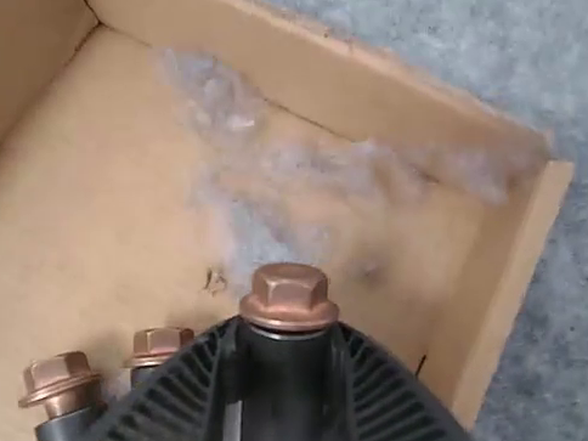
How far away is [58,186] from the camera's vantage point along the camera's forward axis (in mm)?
191

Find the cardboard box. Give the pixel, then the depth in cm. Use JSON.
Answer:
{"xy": [322, 74], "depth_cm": 17.3}

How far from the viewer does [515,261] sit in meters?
0.139

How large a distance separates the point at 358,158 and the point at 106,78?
0.096 metres

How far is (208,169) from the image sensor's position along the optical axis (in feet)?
0.625

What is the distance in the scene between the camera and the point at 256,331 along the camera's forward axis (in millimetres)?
115

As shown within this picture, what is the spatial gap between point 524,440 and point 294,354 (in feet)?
0.320

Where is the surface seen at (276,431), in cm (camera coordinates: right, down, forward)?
(-0.4, 4.5, 11.7)

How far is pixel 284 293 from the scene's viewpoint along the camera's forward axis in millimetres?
117

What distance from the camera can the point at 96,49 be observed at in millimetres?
206

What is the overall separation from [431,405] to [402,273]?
0.280ft

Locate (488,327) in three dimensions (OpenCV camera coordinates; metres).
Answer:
(0.048, 0.026, 0.133)

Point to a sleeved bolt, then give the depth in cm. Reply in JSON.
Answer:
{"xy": [289, 298], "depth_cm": 11.7}

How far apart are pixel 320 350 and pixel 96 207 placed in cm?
10.8

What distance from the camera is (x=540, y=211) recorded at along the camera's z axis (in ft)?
0.473

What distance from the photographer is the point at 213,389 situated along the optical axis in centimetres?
10.2
